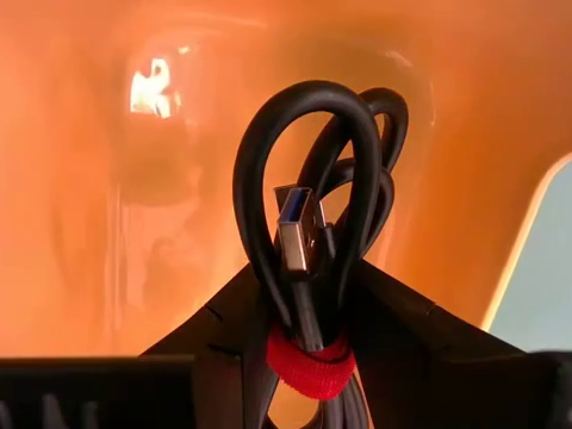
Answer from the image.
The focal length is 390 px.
Input: Camera distance of pixel column 176, row 80? Use a full sentence.
Output: In camera coordinates, pixel column 176, row 80 has a depth of 12.7 centimetres.
Input: Tell me: pixel column 563, row 228 or pixel column 343, row 377, which is nearer the camera? Use a full sentence.
Output: Of pixel column 563, row 228 and pixel column 343, row 377, the lower depth value goes to pixel column 343, row 377.
Input: How far from the camera would you say pixel column 241, row 397 is? Use a full sentence.
Output: From where the picture was taken, pixel column 241, row 397 is about 6.4 centimetres away.
Input: Estimate how far from the lens pixel column 186, row 211 is. Use a full sentence.
Output: In this image, the depth of pixel column 186, row 211 is roughly 14.3 centimetres.
